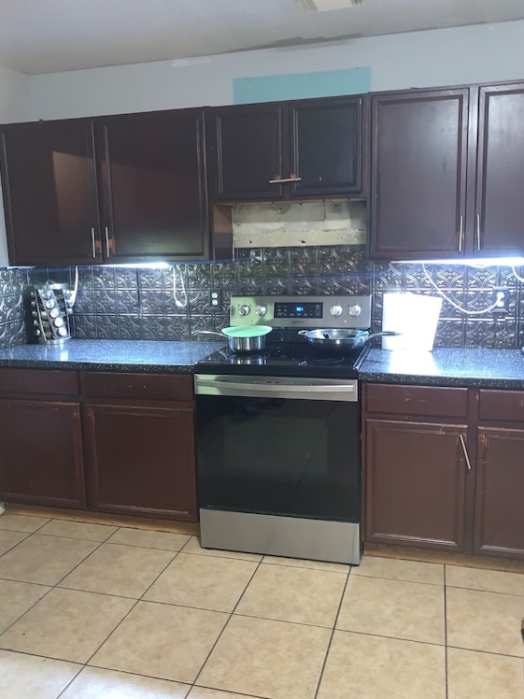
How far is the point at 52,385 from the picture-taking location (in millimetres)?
3151

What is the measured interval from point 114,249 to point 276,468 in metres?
1.43

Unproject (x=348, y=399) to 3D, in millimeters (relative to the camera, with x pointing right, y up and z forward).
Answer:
(373, -215, 2701)

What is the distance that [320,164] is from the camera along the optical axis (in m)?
2.93

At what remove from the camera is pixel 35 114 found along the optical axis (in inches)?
143

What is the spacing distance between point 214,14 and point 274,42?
482 millimetres

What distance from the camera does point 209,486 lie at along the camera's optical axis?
296cm

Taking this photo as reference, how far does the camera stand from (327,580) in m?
2.71

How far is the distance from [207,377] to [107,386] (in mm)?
548

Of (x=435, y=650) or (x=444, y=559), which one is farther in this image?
(x=444, y=559)

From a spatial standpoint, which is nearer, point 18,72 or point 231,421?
point 231,421

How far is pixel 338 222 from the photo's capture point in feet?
10.6

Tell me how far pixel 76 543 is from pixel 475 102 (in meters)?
2.77

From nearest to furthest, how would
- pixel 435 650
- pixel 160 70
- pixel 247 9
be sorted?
pixel 435 650 < pixel 247 9 < pixel 160 70

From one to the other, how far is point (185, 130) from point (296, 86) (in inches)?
25.0

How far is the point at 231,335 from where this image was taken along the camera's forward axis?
121 inches

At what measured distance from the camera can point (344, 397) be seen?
2703mm

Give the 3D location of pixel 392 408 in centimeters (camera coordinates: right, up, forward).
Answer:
(56, -26, 271)

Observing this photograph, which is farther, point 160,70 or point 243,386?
point 160,70

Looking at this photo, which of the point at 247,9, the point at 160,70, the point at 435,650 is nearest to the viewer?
the point at 435,650

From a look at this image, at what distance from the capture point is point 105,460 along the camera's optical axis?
315 centimetres

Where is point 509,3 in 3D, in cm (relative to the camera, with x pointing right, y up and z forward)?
(106, 148, 267)

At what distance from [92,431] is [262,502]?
933 mm
